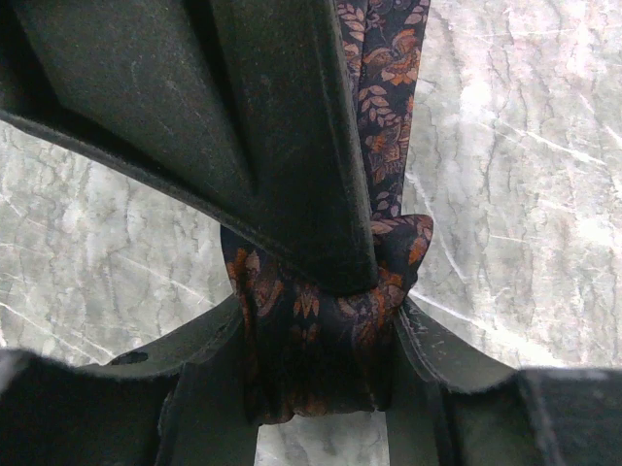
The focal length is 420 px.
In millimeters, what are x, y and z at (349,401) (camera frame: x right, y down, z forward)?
(11, 47, 116)

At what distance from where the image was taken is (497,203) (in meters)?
0.154

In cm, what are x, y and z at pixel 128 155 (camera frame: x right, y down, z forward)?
(-3.5, -1.5, 8.4)

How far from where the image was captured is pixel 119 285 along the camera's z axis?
163mm

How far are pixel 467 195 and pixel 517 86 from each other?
4.9 centimetres

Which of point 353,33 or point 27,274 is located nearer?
point 353,33

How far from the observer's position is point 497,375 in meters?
0.066

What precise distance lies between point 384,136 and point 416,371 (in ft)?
0.279

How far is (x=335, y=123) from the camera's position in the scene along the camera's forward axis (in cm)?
7.7

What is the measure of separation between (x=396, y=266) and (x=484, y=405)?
0.236 feet

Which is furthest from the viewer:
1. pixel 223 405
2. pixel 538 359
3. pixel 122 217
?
pixel 122 217

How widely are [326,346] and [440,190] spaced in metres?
0.079

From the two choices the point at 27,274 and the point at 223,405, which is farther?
the point at 27,274

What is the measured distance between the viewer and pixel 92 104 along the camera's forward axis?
0.080 meters

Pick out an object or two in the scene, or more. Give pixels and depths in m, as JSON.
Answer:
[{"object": "small roll", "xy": [323, 349], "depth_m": 0.112}]

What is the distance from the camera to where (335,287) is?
0.106 metres

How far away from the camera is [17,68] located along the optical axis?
7.5cm

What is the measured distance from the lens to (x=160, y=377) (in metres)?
0.064
